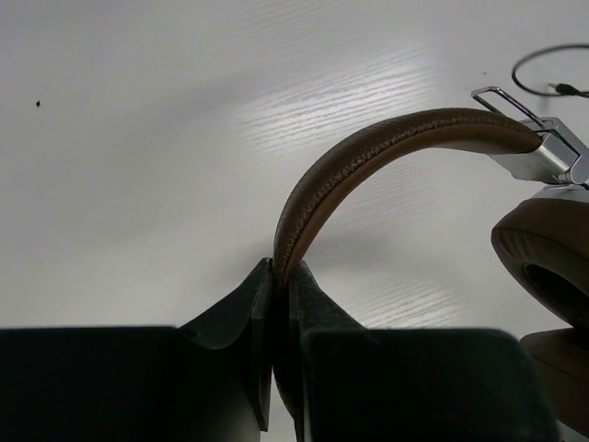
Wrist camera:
**distance the surface at (285, 412) and the surface at (431, 50)
[millimetres] Format: JSON**
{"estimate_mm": 340}

**Is it the case that the surface at (566, 377) is closer to the camera than the surface at (430, 91)? Format: JSON**
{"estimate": true}

**What's the straight distance from the surface at (97, 233) over to the surface at (566, 377)? [millimetres] Format: JSON**
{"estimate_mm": 310}

**Distance of the surface at (97, 233) from the lens? [millimetres] Format: JSON**
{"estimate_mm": 287}

**Say the depth of the surface at (568, 55). [millimetres] Format: JSON**
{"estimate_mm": 328}

